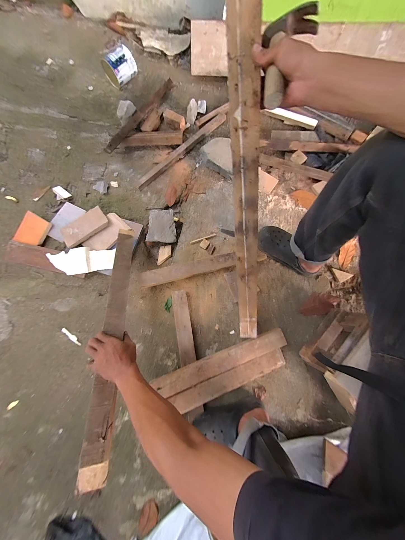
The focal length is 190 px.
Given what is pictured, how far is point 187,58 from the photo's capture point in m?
0.980

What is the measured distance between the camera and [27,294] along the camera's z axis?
2.484 feet

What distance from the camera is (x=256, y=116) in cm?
36.2

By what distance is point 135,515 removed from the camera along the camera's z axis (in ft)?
2.007

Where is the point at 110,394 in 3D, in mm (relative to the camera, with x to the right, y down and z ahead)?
(-224, 302, 450)

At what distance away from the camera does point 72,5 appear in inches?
40.33

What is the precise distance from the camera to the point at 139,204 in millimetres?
846

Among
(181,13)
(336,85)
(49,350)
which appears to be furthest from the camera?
(181,13)

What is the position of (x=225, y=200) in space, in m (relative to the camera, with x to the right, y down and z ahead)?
(0.102, -0.313, 0.837)

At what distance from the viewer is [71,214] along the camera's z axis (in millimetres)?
809

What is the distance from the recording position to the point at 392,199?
312 mm

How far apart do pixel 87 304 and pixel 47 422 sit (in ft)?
1.427

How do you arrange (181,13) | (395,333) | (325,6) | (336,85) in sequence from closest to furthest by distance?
1. (336,85)
2. (395,333)
3. (325,6)
4. (181,13)

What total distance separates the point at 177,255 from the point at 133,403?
544mm

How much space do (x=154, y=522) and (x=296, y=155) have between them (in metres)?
1.492

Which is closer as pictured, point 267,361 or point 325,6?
point 267,361

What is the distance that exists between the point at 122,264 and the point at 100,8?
1.494 metres

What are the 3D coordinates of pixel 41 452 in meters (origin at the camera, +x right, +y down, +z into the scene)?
(-0.576, 0.653, 0.663)

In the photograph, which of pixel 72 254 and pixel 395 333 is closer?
pixel 395 333

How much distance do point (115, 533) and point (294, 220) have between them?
1299mm

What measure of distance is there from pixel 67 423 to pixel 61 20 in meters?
2.009

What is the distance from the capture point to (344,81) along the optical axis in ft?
0.876

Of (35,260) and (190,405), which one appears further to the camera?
(35,260)
